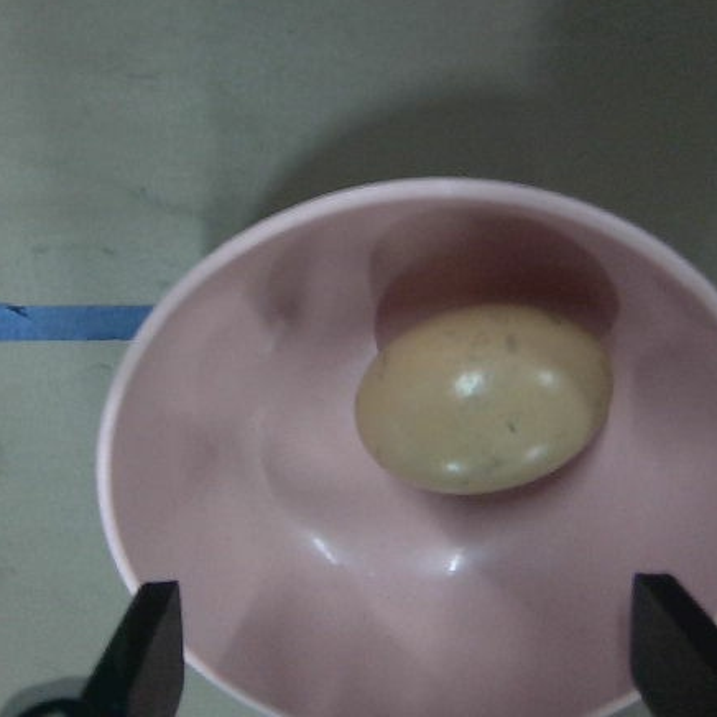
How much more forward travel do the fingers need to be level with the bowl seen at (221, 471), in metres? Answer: 0.036 metres
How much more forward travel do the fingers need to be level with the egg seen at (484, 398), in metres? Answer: 0.012 metres
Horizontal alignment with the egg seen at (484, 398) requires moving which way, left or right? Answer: Right
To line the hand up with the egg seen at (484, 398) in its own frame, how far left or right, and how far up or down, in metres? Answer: Right: 0.019 metres, up: 0.040 metres
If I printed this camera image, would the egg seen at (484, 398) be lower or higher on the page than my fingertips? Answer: Higher
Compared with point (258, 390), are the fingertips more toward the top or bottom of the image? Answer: Bottom
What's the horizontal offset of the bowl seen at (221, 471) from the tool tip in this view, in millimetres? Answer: Left: 43 millimetres
